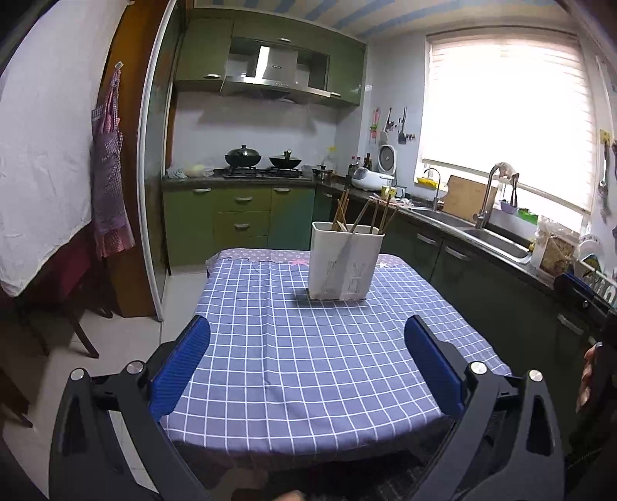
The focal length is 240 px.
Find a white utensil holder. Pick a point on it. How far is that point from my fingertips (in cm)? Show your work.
Where the fingertips would meet: at (306, 314), depth ≈ 13.1 cm
White utensil holder: at (343, 259), depth ≈ 47.6 cm
Forward = object depth - fingertip depth = 47.6 - 13.1 = 34.5 cm
Right of the fingertips ≈ 7.5 cm
Down from the fingertips ≈ -2.0 cm
Total distance = √(forward² + right² + down²) = √(34.5² + 7.5² + (-2.0)²) = 35.4 cm
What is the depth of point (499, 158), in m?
1.05
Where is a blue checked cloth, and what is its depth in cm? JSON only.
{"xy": [296, 380], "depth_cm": 30.9}
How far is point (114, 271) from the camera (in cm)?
109.0
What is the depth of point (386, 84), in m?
1.75
